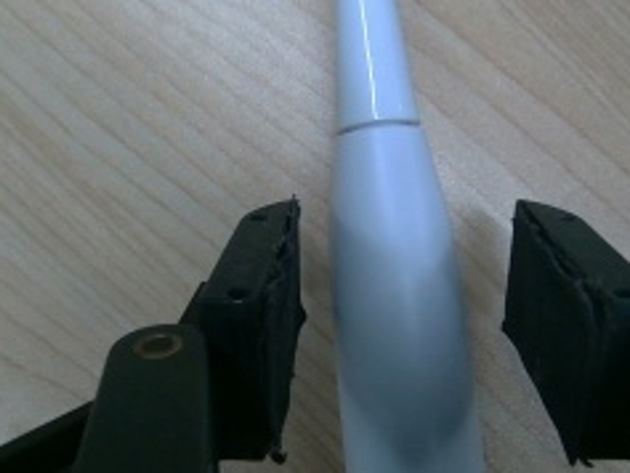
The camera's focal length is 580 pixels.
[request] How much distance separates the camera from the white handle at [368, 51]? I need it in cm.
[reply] 10.7 centimeters
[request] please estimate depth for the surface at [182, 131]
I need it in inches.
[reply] 4.7 inches
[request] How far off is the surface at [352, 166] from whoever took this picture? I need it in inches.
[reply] 3.6 inches
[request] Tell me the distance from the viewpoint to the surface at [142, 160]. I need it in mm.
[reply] 121 millimeters
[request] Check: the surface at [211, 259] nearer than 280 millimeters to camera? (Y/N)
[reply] Y
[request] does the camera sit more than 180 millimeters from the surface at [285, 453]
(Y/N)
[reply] N
